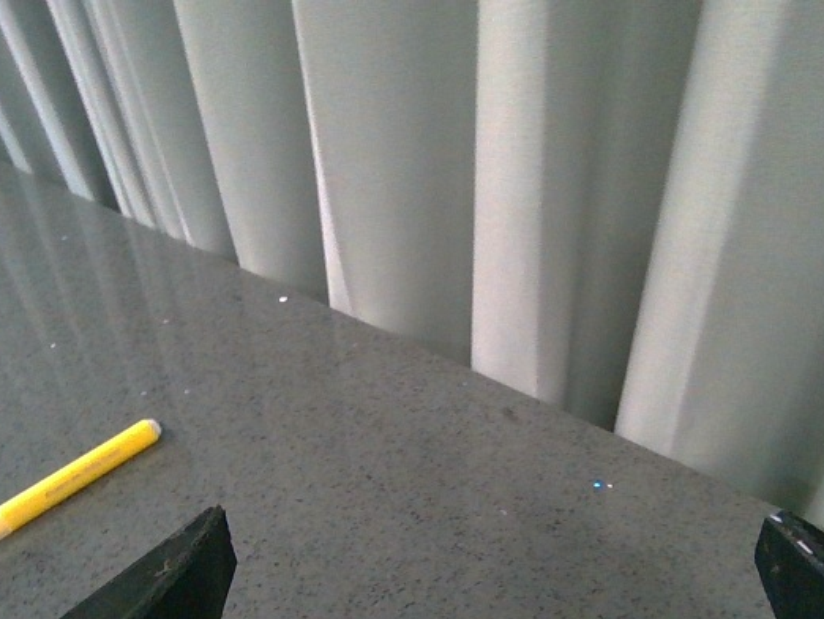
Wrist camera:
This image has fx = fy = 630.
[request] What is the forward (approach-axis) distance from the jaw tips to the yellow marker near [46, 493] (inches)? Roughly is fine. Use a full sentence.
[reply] To be level with the yellow marker near [46, 493], the gripper must still advance 8 in.
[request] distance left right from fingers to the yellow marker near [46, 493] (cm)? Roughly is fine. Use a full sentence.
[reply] The arm's lateral step to align the jaws with the yellow marker near [46, 493] is 23 cm to the left.
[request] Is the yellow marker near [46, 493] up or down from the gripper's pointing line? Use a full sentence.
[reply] In the tool frame, pointing straight at the yellow marker near [46, 493] requires the gripper to move down.
